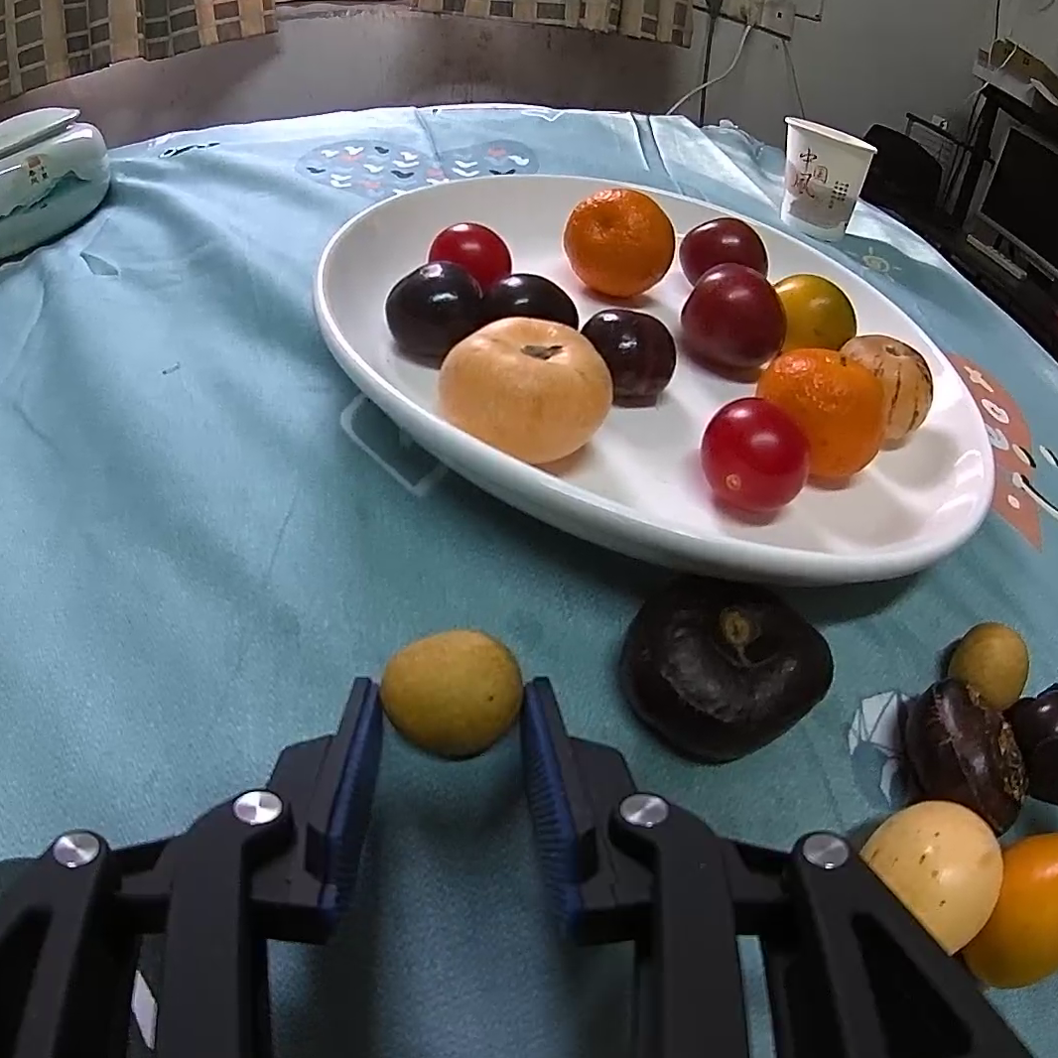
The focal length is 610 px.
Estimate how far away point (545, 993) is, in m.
0.090
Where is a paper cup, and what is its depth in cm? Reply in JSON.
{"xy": [826, 176], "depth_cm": 31.5}
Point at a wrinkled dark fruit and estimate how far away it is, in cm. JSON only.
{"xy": [724, 678], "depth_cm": 11.3}
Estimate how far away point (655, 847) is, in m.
0.070
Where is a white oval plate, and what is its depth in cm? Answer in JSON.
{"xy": [648, 525], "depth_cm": 11.5}
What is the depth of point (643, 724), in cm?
12.7
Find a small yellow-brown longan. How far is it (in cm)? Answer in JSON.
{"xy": [450, 708], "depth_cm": 11.2}
